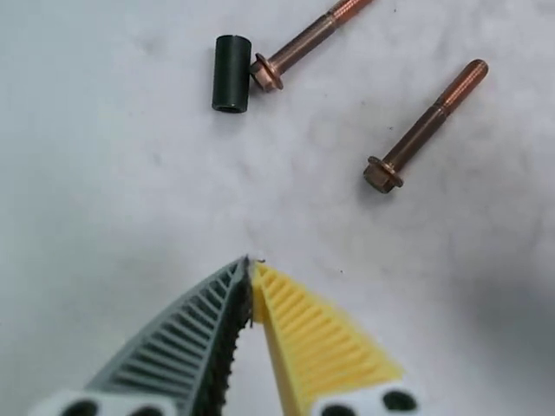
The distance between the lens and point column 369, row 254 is 185 mm.
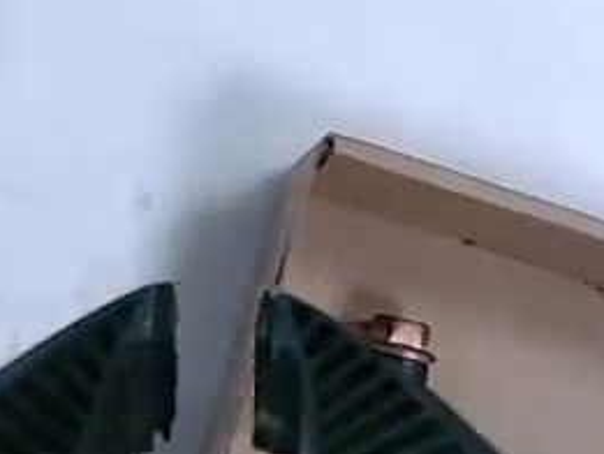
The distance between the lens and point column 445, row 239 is 286 mm.
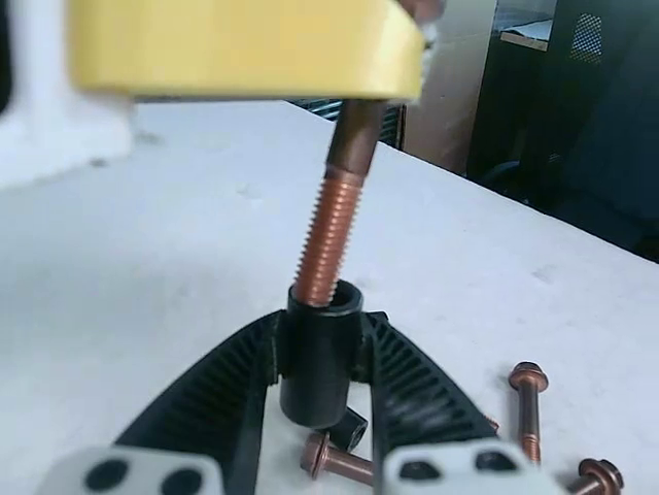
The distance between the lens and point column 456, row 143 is 1422 mm.
